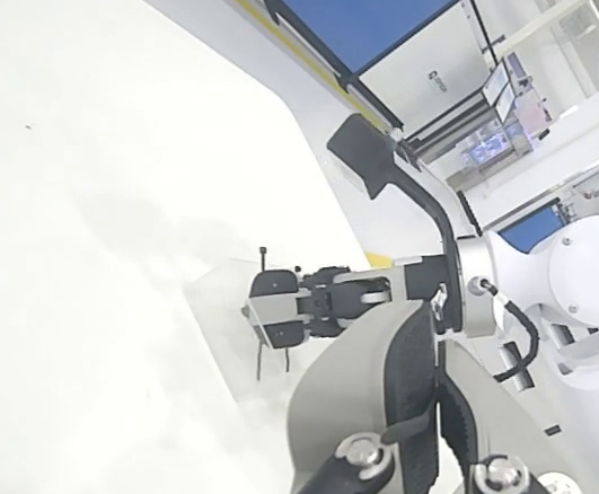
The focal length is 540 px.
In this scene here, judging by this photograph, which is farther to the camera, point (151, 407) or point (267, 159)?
point (267, 159)

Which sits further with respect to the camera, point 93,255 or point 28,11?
point 28,11

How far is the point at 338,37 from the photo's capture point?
3.030m

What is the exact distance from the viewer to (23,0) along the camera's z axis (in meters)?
0.438

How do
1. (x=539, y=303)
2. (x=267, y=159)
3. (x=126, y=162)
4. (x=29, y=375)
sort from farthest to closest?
(x=267, y=159), (x=126, y=162), (x=539, y=303), (x=29, y=375)

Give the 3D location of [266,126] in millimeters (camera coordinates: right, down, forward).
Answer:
(-34, -136, 660)

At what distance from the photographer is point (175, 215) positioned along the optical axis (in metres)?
0.441

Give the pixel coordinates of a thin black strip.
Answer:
(410, 426)

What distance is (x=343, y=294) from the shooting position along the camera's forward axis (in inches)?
13.45

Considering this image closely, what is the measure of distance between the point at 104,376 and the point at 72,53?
0.839 ft

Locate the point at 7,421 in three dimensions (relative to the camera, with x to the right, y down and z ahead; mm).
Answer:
(-130, 79, 260)

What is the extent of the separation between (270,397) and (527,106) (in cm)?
366.6

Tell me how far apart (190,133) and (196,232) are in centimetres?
11.4

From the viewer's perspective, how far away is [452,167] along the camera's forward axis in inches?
151.73

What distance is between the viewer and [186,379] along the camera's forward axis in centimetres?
35.3

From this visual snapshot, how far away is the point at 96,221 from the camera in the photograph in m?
0.374

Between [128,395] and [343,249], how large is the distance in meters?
0.375

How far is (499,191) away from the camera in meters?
3.239
